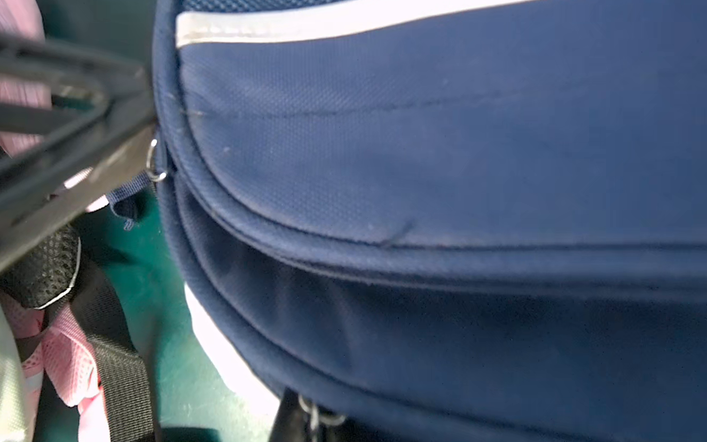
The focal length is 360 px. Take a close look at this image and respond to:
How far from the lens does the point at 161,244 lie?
0.216 meters

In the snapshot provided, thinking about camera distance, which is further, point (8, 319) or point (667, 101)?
point (8, 319)

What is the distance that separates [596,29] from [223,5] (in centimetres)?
7.9

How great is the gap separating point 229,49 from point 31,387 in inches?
10.09

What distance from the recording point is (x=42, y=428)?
23.6 cm

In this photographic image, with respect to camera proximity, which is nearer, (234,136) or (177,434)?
(234,136)

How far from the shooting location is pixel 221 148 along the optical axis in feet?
0.264

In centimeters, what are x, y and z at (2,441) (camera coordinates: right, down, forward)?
(-18.1, 10.7, 16.1)

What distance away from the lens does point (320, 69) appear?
82mm

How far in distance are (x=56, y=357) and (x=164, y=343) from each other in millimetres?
80

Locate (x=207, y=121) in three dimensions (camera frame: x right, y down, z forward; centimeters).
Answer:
(-3.5, -2.2, 8.2)

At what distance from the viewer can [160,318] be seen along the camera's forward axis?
21.4 cm

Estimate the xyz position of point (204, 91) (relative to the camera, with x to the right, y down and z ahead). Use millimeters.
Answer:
(-37, -30, 83)

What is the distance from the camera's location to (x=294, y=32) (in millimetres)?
83

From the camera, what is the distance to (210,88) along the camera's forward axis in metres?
0.083

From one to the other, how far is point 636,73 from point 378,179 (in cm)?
4.5

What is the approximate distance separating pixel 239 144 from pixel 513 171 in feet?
0.185

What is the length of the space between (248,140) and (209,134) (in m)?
0.010

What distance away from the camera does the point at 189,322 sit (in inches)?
8.19

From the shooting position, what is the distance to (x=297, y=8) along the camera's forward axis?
0.083 meters
